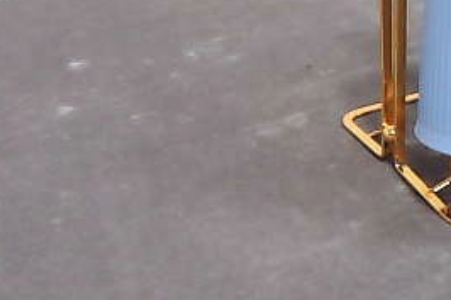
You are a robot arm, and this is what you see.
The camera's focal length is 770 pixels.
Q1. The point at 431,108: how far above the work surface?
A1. Its height is 6 centimeters.

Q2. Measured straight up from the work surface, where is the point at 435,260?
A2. It's 0 centimeters up.

